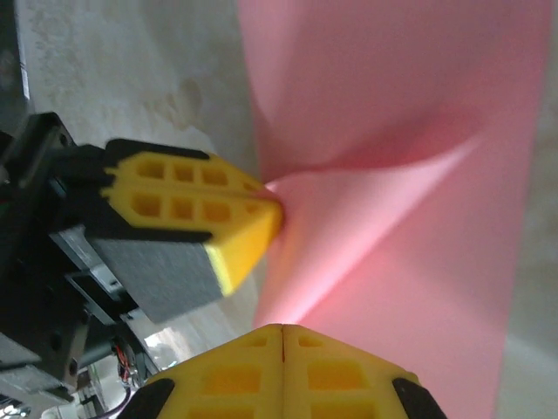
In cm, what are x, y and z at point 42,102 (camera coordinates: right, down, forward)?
(-34.6, -16.1, 49.5)

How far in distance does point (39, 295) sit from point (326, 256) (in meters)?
0.09

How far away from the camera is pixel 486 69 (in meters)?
0.08

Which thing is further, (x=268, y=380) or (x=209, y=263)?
(x=209, y=263)

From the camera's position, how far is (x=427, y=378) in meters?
0.11

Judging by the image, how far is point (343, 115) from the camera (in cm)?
11.0

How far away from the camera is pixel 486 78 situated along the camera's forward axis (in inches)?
3.09

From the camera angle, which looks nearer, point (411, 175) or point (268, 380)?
point (268, 380)

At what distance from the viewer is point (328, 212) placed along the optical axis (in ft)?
0.40

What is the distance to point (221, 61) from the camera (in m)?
0.15

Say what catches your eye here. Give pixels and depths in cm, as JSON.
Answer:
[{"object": "sheet", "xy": [392, 131], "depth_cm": 9.9}]

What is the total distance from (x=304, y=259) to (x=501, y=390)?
2.75 inches

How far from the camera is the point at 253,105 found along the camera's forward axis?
142 mm

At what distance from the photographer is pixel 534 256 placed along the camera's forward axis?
0.08 meters

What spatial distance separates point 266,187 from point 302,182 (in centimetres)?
2.3

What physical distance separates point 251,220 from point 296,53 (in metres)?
0.06

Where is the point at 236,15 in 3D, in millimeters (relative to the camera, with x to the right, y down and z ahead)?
(-17, -79, 136)

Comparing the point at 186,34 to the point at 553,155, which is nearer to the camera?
the point at 553,155
